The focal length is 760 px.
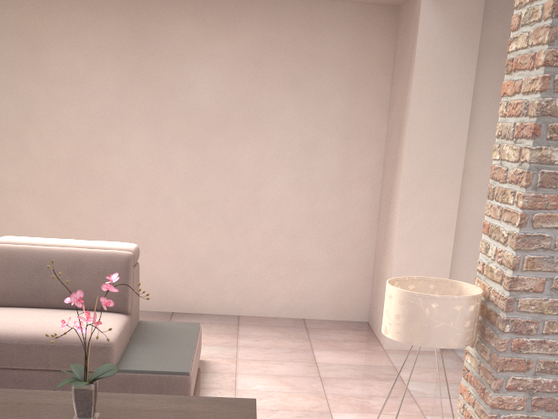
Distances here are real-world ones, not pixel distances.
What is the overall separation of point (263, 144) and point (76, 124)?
1312mm

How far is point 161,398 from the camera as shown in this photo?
295cm

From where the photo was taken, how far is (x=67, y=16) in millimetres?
5596

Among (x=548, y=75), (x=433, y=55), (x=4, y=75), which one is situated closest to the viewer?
(x=548, y=75)

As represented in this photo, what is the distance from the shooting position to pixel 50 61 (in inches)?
221

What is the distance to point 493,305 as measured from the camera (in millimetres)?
2992

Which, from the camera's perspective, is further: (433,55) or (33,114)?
(33,114)

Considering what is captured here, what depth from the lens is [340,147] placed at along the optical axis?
227 inches

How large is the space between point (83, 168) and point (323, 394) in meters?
2.60

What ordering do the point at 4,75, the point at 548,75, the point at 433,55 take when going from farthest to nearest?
the point at 4,75
the point at 433,55
the point at 548,75

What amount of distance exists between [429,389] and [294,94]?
2412 millimetres

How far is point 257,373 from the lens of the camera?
4.43 meters

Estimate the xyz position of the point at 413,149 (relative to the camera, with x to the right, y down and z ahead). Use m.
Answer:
(0.85, -0.37, 5.01)

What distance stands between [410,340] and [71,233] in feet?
11.4

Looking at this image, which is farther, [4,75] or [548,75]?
[4,75]

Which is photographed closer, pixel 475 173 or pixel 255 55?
pixel 475 173

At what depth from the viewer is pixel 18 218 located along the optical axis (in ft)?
18.7

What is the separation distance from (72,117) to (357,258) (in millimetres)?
2268

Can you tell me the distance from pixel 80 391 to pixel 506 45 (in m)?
3.60

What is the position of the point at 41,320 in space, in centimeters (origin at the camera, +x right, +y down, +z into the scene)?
(-119, 55, 383)

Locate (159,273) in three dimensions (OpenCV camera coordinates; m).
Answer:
(-0.90, 0.48, 5.79)

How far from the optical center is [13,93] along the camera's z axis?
222 inches

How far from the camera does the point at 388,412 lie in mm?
3900
